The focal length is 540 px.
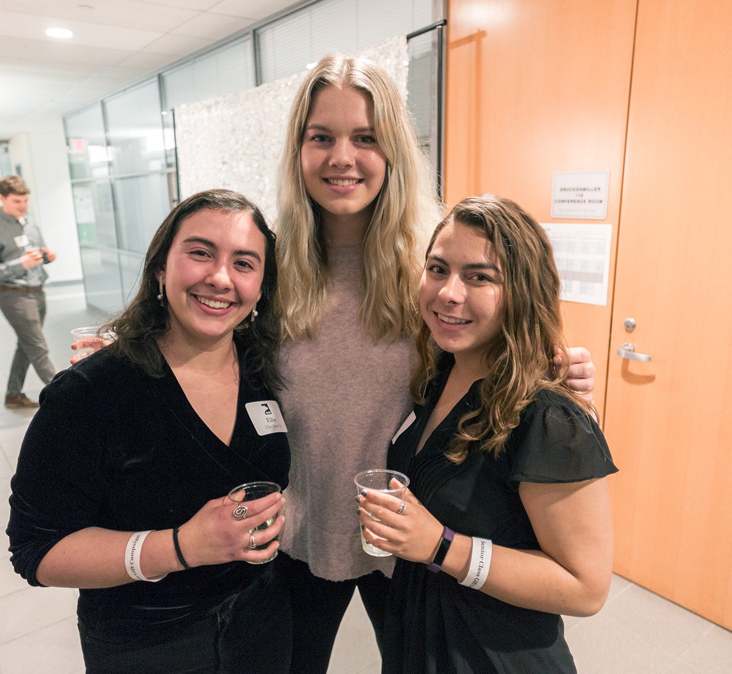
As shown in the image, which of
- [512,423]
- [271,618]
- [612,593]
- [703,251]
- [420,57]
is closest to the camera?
[512,423]

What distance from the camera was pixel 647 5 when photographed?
7.37 feet

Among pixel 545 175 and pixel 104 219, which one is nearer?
pixel 545 175

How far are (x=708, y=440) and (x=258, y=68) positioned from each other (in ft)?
15.0

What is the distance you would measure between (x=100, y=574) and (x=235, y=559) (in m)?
0.28

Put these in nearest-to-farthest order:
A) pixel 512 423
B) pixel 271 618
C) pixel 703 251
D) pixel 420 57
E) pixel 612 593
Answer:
pixel 512 423
pixel 271 618
pixel 703 251
pixel 612 593
pixel 420 57

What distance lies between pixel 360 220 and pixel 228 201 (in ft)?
1.35

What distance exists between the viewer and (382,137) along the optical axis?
144 cm

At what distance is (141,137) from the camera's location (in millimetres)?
7082

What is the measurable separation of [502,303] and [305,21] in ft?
13.3

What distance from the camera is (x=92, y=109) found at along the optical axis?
8.77 metres

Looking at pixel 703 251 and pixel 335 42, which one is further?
pixel 335 42

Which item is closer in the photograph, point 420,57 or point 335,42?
point 420,57

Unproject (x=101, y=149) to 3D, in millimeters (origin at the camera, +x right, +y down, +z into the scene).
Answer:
(-4113, -2917, 8469)

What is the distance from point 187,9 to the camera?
4.42 meters

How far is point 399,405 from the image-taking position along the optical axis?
1.46 meters

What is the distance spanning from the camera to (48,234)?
12883 mm

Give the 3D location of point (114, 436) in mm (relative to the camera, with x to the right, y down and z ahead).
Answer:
(-522, 207, 1133)

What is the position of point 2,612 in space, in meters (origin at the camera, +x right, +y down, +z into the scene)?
(-1.68, 1.27, 2.52)

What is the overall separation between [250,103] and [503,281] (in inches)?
166

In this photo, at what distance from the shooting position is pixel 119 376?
1.17 metres

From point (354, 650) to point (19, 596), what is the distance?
1.65m

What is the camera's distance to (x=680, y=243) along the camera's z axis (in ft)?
7.53
